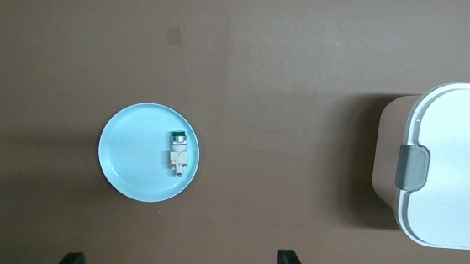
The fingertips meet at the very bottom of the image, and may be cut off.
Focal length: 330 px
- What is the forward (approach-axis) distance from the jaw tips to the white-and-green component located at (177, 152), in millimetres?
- 417 millimetres forward.
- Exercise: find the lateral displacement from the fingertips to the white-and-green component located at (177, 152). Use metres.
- 0.036 metres to the left, more or less.
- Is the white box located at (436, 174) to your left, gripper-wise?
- Nope
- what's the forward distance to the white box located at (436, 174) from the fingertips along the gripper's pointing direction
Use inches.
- Something like 11.4 inches.
